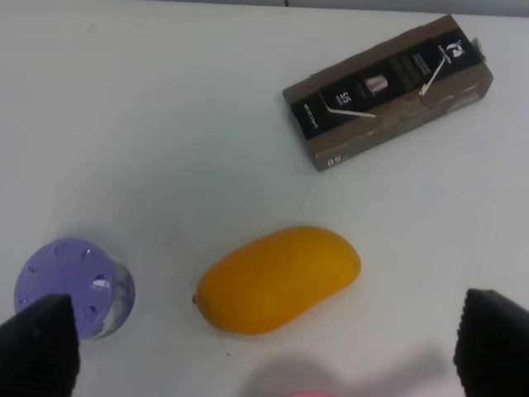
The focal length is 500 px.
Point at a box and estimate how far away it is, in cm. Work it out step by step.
Pixel: (388, 90)
Edge pixels: (299, 130), (479, 49)
Size in the image = sqrt((479 - 299)^2 + (130 - 49)^2) = 197 px
Real size: about 14.7 cm
Depth = focal length * real size / size in the image = 500 * 14.7 / 197 = 37.3 cm
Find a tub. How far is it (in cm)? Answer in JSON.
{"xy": [74, 285], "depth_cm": 36.1}
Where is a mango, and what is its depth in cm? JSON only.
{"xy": [278, 279], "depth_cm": 33.6}
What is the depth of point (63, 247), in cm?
37.1
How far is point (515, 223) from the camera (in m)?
0.37
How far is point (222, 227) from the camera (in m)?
0.41
